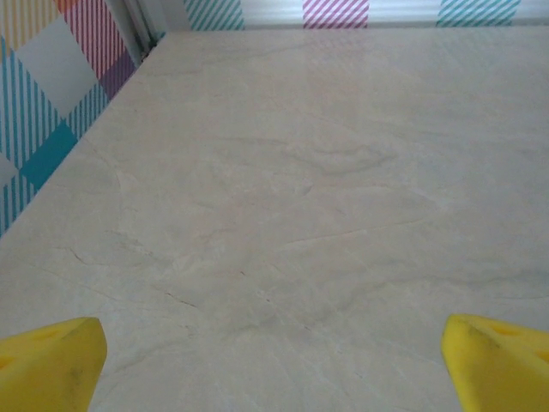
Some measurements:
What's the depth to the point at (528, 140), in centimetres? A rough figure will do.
29 centimetres
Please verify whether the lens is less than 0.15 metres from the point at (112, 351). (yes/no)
no
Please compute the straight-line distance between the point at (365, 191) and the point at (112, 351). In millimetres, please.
217 millimetres
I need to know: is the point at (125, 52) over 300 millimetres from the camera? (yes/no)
yes
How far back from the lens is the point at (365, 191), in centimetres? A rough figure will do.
27 centimetres
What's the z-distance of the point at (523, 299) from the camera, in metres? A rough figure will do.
0.21 metres
